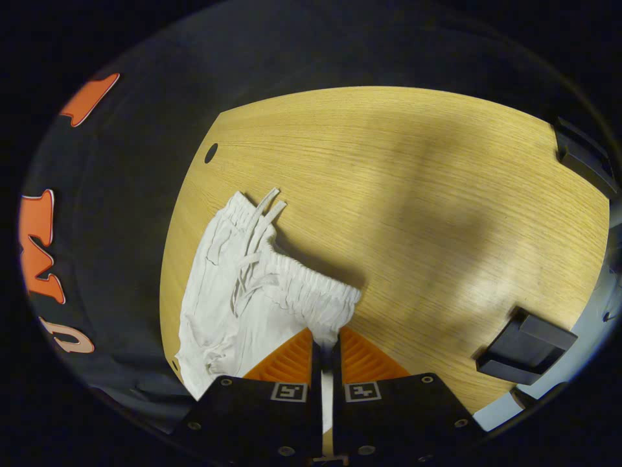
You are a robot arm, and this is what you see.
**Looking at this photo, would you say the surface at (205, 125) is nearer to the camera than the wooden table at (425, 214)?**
no

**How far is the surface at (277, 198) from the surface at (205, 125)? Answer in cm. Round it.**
47cm

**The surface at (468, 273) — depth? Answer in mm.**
106mm

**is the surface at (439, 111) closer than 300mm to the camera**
yes

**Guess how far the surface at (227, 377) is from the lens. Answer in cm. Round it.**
6cm

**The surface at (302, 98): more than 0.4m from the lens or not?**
no

